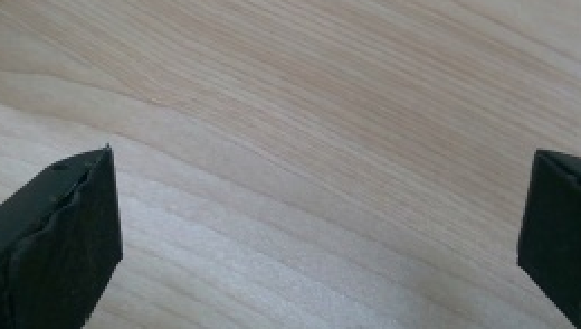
In the actual world, point (302, 90) is how far from point (293, 222)?
a: 9.9 cm b: 6.6 cm c: 4.3 cm
=> c
Estimate how far from the lens point (94, 256) is.
a: 17.7 cm b: 5.7 cm c: 8.3 cm d: 12.1 cm
=> c
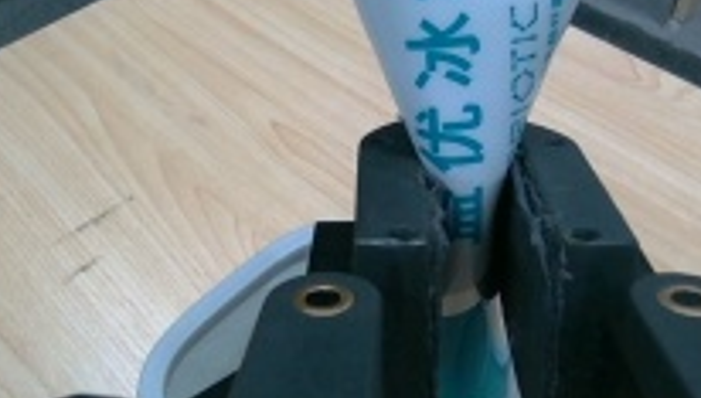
In the actual world, point (427, 301) is how far from point (239, 124)?
a: 18.0 cm b: 31.9 cm
=> b
Estimate how far from the lens point (624, 331) is.
a: 7.1 cm b: 12.8 cm c: 23.3 cm
=> a
